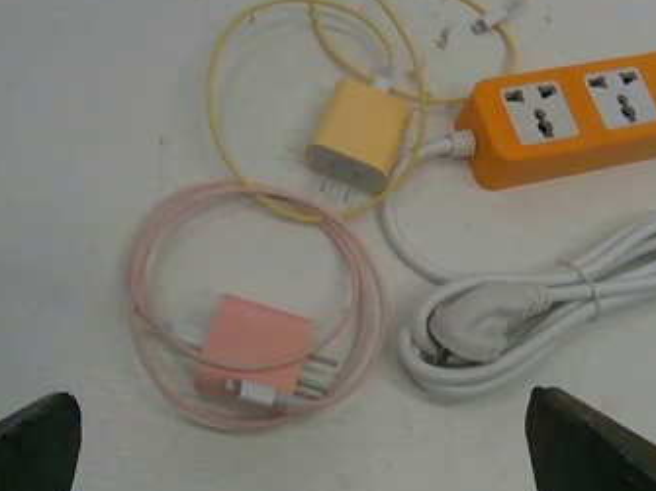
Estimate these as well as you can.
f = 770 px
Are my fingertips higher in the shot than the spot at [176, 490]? yes
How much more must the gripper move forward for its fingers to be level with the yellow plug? 20.6 centimetres
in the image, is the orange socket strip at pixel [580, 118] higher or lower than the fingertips higher
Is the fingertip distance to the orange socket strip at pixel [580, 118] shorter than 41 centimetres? yes
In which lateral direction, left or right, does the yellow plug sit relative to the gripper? right
